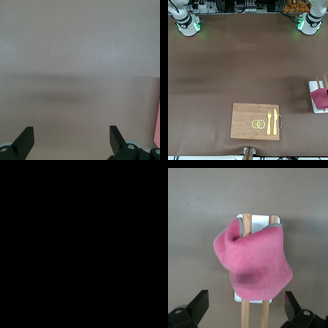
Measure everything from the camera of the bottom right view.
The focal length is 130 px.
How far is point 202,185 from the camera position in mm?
310

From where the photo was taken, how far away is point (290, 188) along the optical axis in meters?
0.298

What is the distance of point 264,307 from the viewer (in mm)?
258

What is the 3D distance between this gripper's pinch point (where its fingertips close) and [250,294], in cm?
4.6

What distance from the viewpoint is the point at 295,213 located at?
12.21 inches

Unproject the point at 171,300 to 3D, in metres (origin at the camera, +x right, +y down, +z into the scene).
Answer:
(-0.225, 0.155, 0.387)

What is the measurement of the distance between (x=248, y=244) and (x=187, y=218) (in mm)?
219

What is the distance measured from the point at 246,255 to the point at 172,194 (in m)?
0.262

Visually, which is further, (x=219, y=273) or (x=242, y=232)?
(x=219, y=273)

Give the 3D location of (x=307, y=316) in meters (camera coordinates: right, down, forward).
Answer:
(0.046, 0.053, 0.097)

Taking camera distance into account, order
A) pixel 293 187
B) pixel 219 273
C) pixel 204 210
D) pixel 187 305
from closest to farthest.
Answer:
pixel 187 305 → pixel 293 187 → pixel 204 210 → pixel 219 273

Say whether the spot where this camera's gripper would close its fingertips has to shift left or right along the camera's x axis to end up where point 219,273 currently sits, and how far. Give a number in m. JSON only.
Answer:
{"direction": "left", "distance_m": 0.078}

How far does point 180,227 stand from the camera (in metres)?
0.336

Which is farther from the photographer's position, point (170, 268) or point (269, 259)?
point (170, 268)

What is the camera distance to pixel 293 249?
0.331m

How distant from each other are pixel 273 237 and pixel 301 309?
11.4cm

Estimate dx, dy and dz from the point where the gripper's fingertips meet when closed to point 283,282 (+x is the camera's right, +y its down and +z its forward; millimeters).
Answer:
(65, -1, 65)

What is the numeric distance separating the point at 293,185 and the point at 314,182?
0.166 ft

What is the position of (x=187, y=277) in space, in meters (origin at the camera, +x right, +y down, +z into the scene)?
(-0.167, 0.081, 0.367)

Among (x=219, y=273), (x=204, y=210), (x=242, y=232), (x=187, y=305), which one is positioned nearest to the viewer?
(x=187, y=305)

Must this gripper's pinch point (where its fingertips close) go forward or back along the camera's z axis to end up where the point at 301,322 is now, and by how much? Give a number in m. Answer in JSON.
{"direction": "back", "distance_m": 0.075}

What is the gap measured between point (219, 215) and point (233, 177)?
0.306 ft

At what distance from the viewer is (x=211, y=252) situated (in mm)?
346

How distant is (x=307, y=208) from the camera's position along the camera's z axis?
30.5cm

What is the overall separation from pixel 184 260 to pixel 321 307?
0.411 metres

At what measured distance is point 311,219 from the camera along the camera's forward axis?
31.1 centimetres

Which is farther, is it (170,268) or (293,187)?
(170,268)
